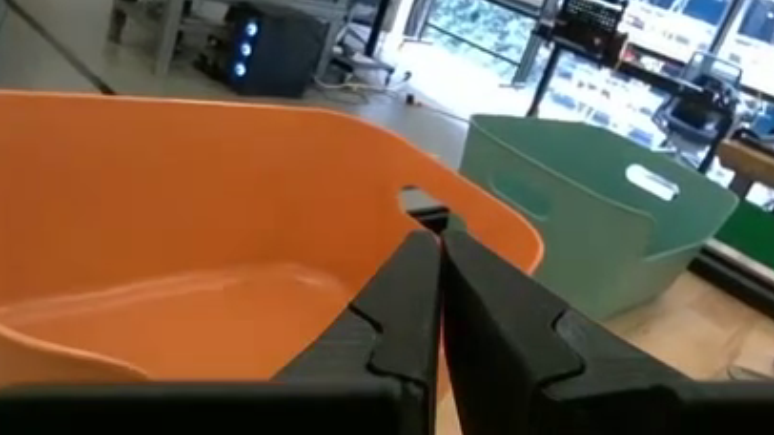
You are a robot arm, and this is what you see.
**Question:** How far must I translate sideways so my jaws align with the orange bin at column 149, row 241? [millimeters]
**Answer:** 146 mm to the left

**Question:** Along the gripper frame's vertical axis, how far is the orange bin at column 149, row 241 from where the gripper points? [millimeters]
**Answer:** 116 mm down

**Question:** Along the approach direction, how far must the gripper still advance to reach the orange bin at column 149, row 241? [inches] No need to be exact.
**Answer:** around 9 in

